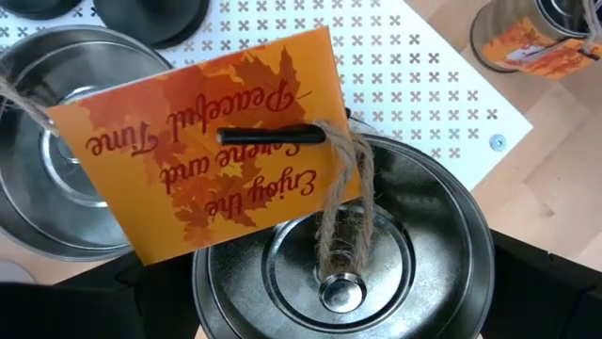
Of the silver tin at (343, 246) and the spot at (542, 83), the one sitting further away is the spot at (542, 83).
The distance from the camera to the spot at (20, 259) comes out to 33.2 centimetres.
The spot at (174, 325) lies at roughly 7.3 centimetres from the camera.
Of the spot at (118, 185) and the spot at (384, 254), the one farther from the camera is the spot at (384, 254).
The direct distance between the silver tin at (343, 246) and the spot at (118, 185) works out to 5.3 centimetres.
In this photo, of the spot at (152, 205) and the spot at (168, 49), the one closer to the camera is the spot at (152, 205).
